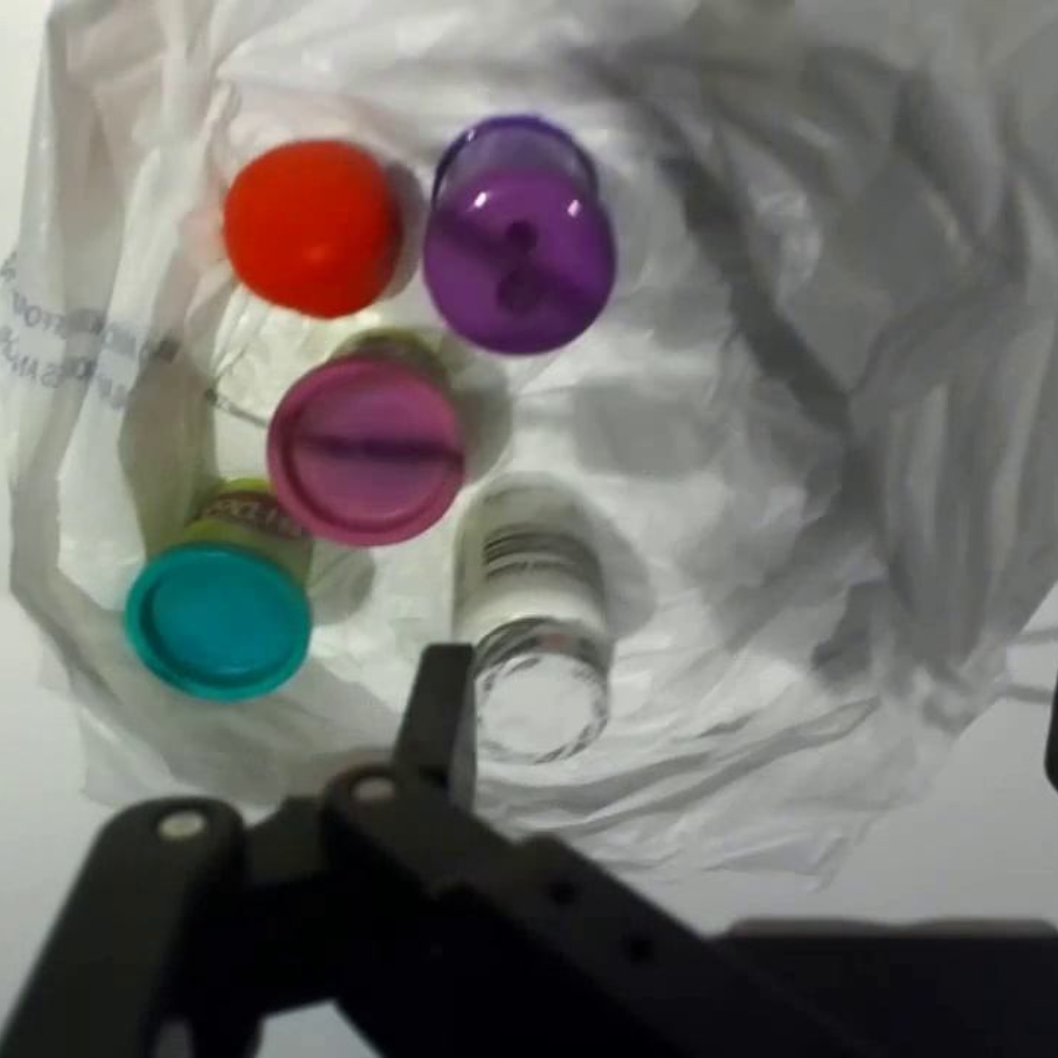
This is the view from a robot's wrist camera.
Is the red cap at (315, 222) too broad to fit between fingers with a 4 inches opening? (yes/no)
No.
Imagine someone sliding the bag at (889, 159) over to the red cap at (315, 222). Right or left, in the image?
left
